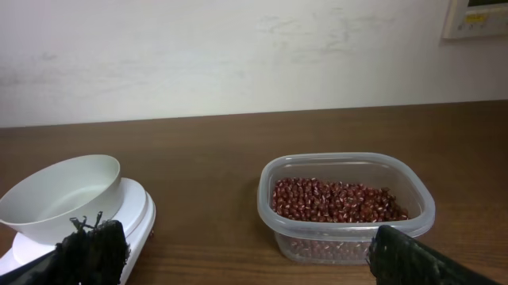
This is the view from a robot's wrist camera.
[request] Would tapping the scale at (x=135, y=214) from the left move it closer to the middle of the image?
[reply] Yes
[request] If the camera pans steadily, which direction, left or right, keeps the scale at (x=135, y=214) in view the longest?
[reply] Left
